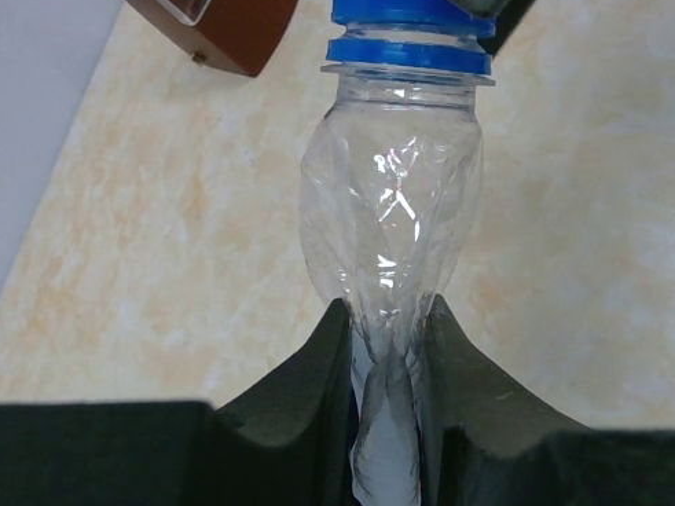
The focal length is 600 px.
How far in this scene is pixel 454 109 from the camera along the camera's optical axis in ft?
0.36

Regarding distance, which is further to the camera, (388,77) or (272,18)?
(272,18)

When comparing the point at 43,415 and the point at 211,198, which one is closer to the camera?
the point at 43,415

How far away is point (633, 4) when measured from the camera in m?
0.31

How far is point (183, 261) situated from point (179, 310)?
39mm

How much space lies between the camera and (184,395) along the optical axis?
0.44 metres

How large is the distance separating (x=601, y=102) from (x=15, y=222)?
0.59 m

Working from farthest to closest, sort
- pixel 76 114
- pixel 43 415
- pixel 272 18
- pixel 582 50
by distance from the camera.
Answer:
pixel 76 114
pixel 272 18
pixel 582 50
pixel 43 415

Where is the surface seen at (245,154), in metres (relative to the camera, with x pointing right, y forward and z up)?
(-0.071, 0.475, 0.078)

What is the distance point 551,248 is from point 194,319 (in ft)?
0.89

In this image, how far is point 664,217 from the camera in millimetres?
274

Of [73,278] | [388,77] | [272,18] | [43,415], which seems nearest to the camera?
[43,415]

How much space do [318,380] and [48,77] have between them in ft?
2.15

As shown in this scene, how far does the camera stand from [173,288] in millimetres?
482

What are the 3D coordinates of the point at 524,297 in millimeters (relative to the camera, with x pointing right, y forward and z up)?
(99, 307, -24)

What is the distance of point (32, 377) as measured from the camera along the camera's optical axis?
56.8cm

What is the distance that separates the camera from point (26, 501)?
0.105ft

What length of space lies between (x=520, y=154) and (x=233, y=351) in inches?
9.24

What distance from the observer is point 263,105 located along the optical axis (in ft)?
1.57

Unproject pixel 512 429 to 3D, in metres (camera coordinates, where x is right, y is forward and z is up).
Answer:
(0.021, 0.070, -0.021)

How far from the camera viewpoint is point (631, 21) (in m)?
0.31

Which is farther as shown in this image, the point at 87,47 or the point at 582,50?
the point at 87,47

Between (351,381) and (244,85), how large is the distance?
0.42 meters
